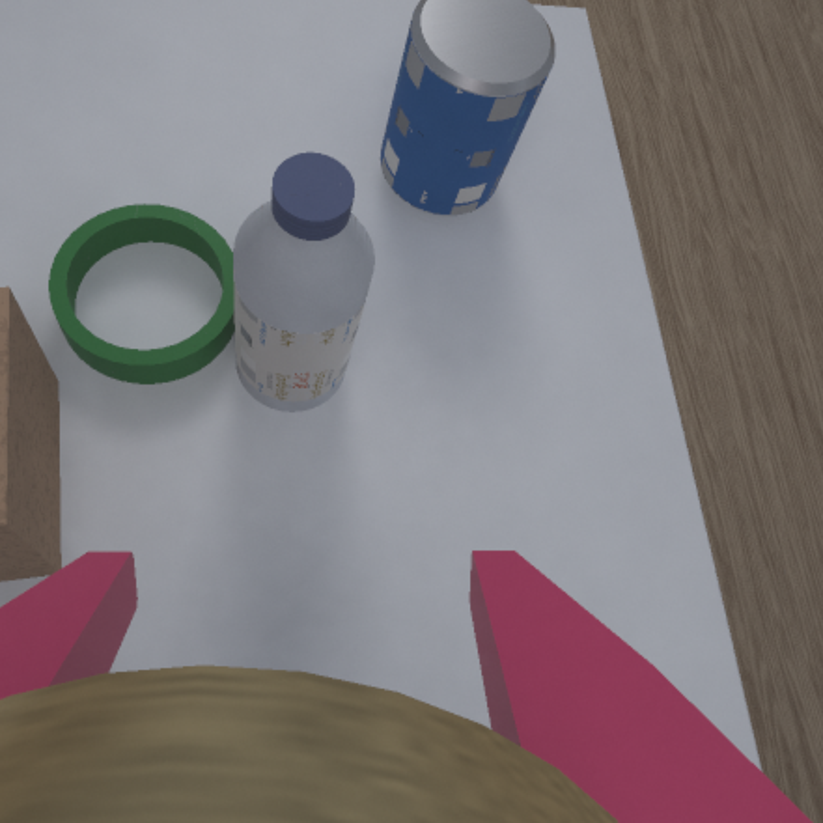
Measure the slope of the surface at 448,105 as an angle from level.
90°

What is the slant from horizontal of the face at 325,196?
0°

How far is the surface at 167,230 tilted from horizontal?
89°

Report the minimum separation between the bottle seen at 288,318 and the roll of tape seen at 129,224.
0.5 cm

